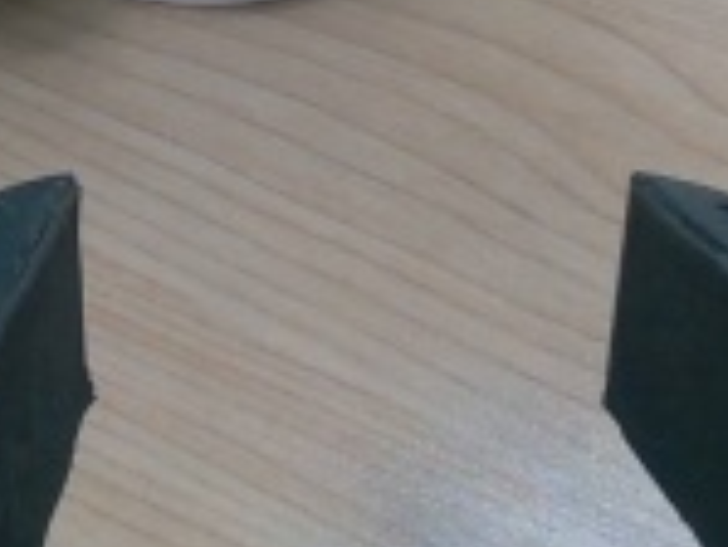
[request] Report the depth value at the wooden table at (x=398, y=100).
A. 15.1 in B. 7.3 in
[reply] B
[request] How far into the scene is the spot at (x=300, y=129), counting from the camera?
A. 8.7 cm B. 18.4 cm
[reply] B
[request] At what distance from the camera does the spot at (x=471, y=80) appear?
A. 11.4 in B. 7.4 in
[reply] B
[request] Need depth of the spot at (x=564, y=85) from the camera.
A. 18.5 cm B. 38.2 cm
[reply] A
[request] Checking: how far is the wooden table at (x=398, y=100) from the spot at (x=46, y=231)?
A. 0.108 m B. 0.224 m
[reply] A
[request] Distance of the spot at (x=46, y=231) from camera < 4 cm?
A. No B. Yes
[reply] A
